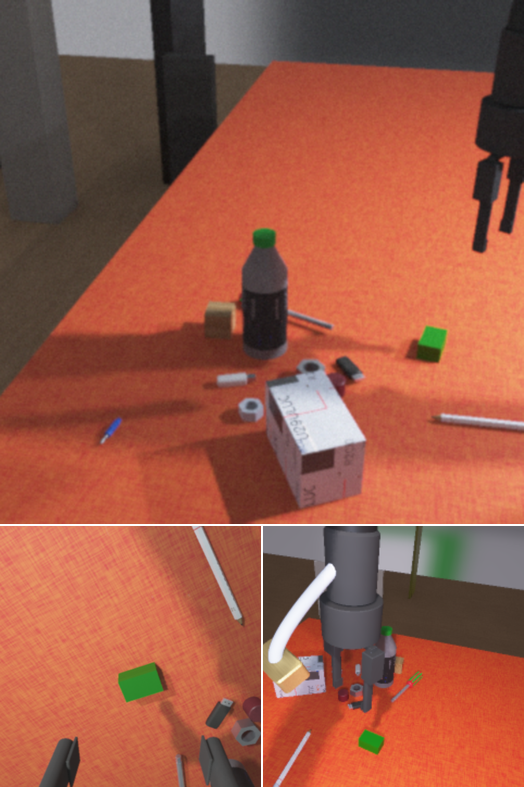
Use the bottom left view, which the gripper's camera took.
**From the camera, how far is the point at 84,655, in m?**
0.305 m

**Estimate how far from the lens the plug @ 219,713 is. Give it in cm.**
32.9 cm

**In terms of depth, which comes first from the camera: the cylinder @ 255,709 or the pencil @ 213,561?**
The pencil

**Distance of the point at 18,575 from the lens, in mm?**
268 mm

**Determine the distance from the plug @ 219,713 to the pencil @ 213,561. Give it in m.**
0.195 m

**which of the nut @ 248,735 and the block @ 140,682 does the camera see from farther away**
The nut

